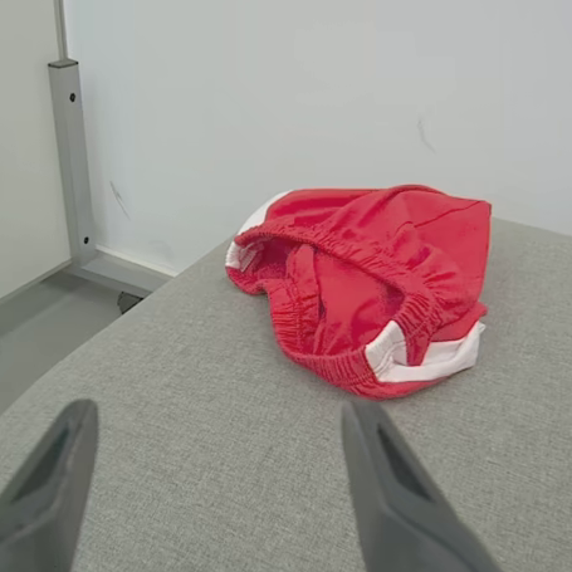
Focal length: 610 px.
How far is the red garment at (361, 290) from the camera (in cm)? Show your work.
Real size ≈ 15.0 cm
Endpoints: (236, 284), (479, 296)
Apparent size = √((479 - 236)² + (296 - 284)²) = 243 px
Depth = focal length × real size / apparent size = 610 × 15.0 / 243 = 37.7 cm
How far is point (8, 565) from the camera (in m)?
0.073
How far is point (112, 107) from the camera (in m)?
0.857
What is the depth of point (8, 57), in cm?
74.5
